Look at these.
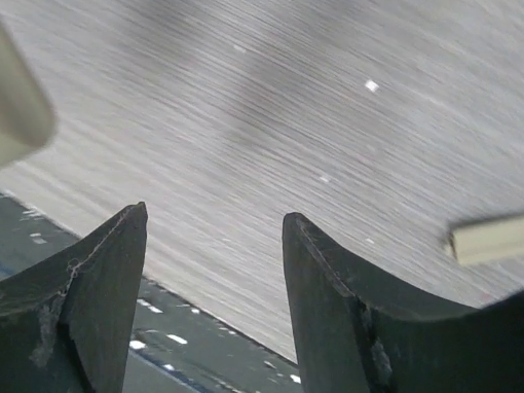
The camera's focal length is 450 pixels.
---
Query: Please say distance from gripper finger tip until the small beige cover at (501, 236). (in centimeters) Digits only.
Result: 20.6
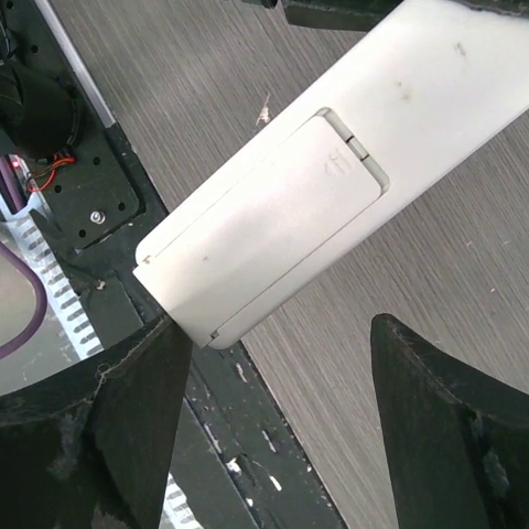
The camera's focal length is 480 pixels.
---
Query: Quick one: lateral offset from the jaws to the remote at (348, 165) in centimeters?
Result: right: 1.7
